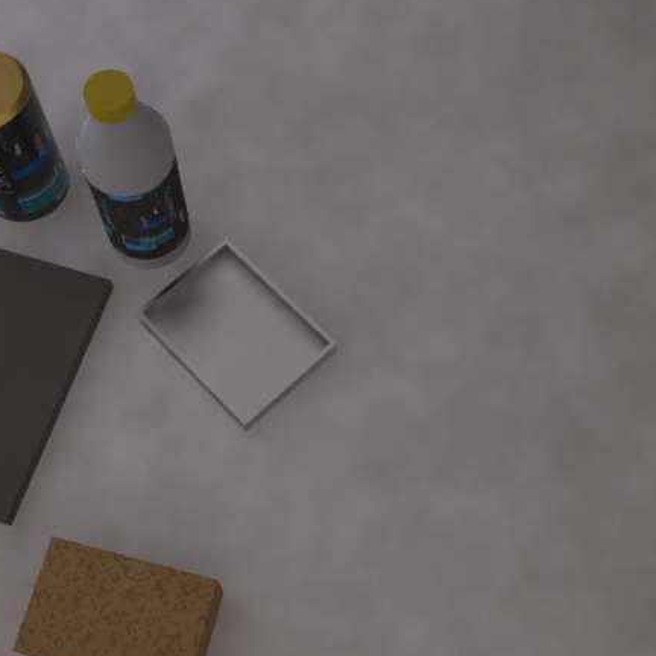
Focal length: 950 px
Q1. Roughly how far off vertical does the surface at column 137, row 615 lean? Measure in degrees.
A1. 90

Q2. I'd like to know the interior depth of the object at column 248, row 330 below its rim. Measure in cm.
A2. 1.1

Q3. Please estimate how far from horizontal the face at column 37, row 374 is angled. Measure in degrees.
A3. 0

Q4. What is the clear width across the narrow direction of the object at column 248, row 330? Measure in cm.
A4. 8.0

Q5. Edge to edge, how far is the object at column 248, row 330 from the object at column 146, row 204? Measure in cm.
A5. 1.9

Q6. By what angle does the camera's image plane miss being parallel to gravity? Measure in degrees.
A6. 66

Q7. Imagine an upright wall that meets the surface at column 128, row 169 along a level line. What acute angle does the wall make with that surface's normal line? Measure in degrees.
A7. 62

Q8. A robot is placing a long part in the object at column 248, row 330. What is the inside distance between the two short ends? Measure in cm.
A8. 10.9

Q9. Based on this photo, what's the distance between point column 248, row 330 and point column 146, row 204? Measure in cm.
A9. 11.8

